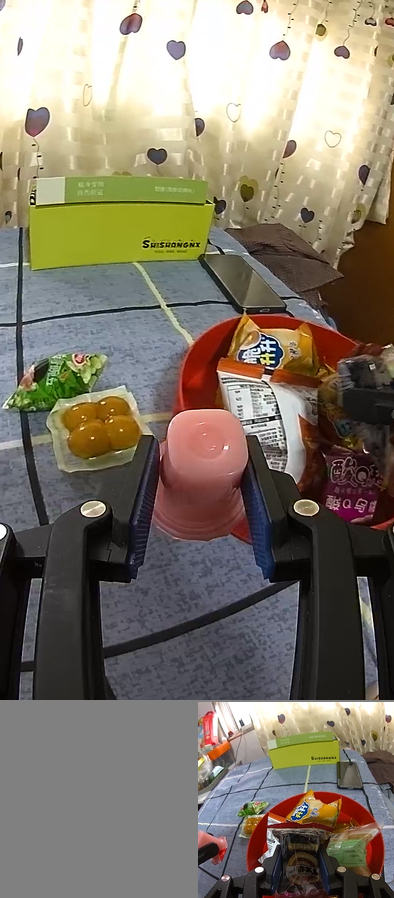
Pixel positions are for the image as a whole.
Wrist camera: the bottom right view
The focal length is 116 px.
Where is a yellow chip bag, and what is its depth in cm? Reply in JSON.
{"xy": [315, 810], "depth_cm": 17.9}
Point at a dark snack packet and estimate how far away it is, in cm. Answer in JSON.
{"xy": [302, 858], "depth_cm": 10.4}
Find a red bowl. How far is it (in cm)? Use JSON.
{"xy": [378, 832], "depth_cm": 11.4}
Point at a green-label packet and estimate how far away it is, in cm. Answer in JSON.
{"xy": [351, 855], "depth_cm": 11.5}
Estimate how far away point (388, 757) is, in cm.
39.6
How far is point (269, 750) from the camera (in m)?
0.382
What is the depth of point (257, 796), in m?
0.351
